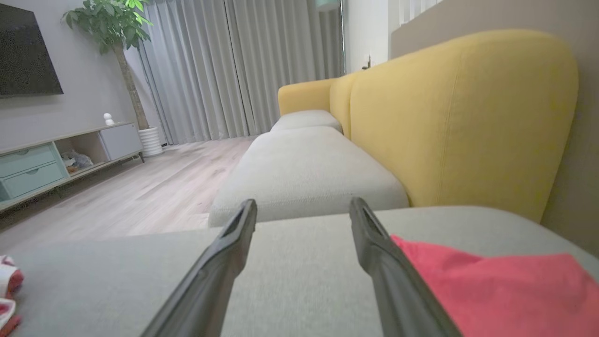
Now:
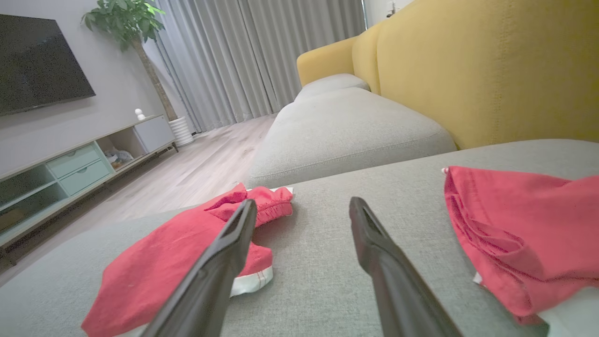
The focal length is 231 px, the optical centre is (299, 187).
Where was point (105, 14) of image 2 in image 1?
[90, 16]
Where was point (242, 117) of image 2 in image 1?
[218, 135]
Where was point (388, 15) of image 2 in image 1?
[364, 67]
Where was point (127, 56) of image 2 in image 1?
[106, 59]
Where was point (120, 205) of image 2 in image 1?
[69, 214]
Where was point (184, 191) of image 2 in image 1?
[144, 207]
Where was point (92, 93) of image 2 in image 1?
[60, 91]
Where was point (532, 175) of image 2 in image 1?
[450, 252]
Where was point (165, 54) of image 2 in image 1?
[147, 63]
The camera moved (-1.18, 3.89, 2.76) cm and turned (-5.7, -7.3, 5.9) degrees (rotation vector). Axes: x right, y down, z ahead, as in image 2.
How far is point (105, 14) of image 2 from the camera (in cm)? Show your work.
Match in image 1: (90, 16)
Lens distortion: too large to triangulate
Depth: about 233.3 cm
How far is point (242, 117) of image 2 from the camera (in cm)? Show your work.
Match in image 1: (218, 135)
Lens distortion: small
Corrected for the turn = (218, 135) rotated by (5.7, 7.3, -5.9) degrees = (242, 120)
Disparity in y = 120 - 117 = 3 px, too small to triangulate
Depth: about 364.4 cm
